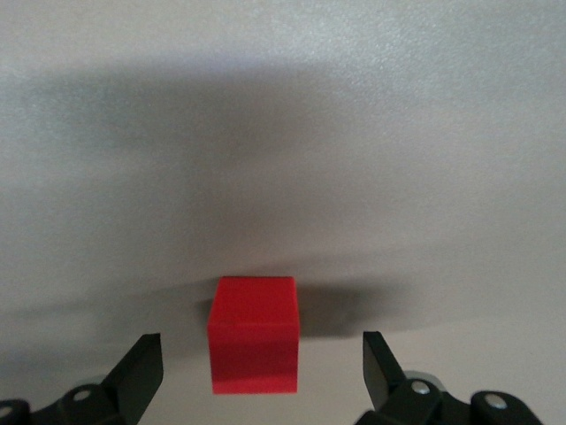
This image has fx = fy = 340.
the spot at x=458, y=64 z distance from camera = 12.5 centimetres
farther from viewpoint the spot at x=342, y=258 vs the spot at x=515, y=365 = the spot at x=515, y=365
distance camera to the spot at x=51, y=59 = 12.1 centimetres
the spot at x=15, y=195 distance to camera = 13.9 centimetres
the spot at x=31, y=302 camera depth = 15.7 centimetres
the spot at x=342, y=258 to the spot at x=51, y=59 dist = 13.6 centimetres
